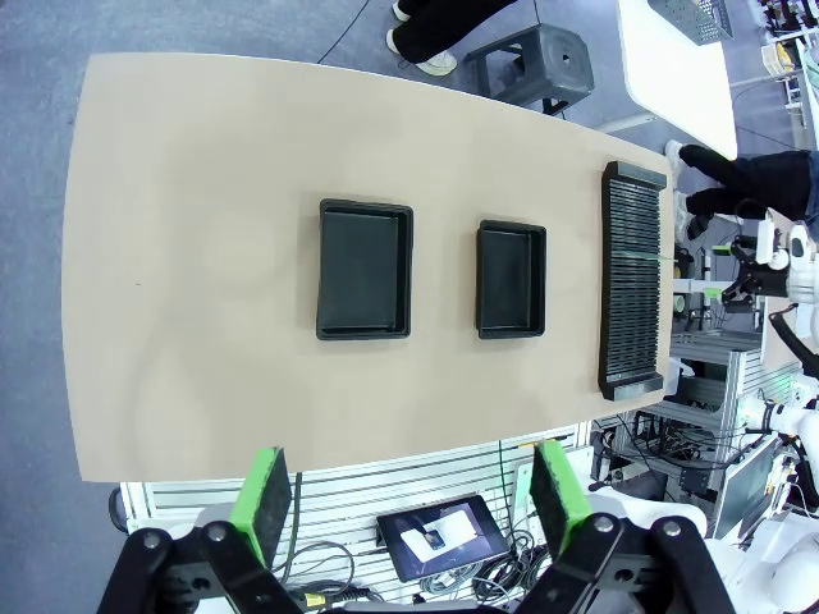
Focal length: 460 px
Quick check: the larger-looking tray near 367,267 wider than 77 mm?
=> Yes.
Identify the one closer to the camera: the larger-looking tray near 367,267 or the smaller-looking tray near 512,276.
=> larger-looking tray
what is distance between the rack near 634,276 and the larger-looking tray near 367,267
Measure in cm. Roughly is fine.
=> 58
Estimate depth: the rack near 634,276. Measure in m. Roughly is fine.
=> 0.89
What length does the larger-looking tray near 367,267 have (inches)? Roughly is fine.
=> 7
